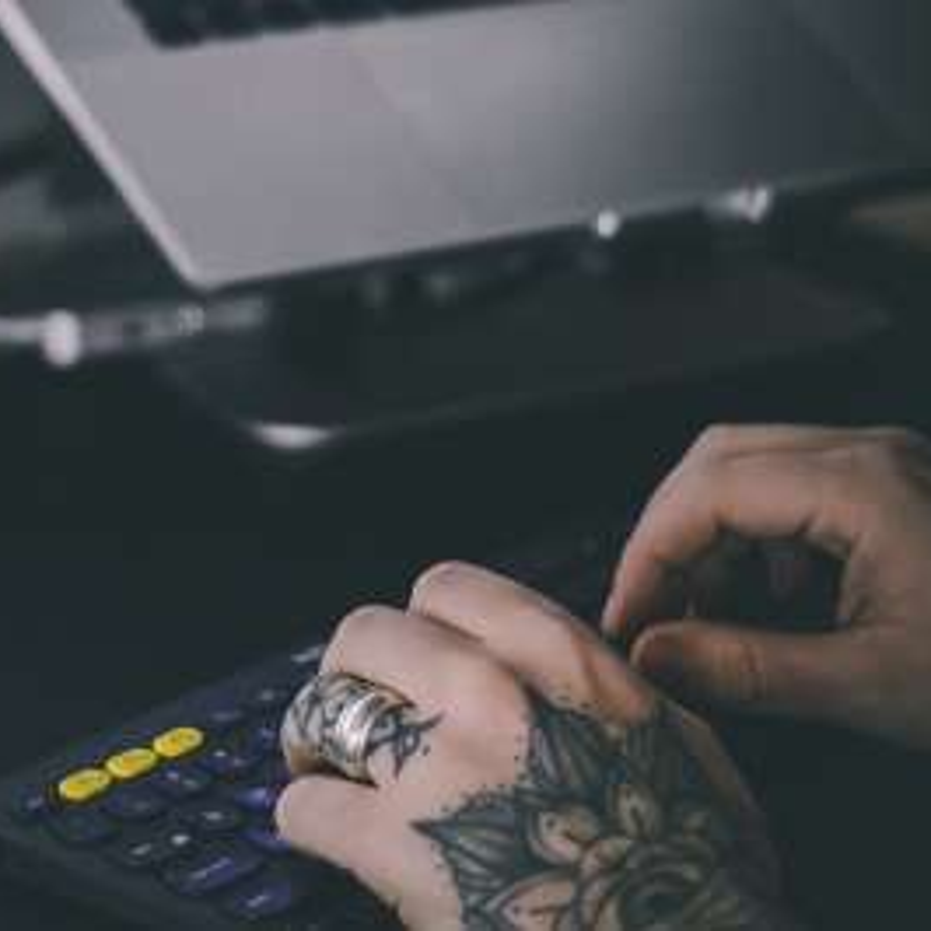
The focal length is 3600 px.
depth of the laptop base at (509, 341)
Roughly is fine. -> 109 cm.
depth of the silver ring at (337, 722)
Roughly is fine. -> 81 cm.
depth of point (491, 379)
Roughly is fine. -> 106 cm.
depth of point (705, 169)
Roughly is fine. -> 106 cm.
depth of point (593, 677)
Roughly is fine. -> 81 cm.
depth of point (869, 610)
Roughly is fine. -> 90 cm.
